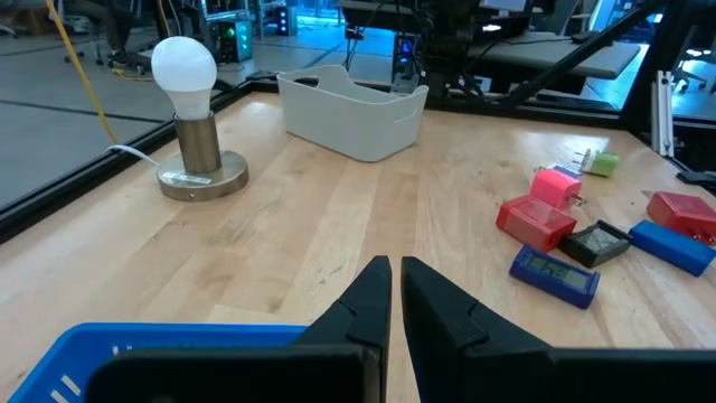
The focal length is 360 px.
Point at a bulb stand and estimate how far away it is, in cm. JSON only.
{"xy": [203, 174], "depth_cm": 40.3}
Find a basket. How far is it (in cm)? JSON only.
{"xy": [356, 119], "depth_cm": 46.2}
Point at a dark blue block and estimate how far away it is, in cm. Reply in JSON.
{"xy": [675, 247], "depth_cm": 33.8}
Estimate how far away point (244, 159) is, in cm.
44.0
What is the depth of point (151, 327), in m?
0.189
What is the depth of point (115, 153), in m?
0.432
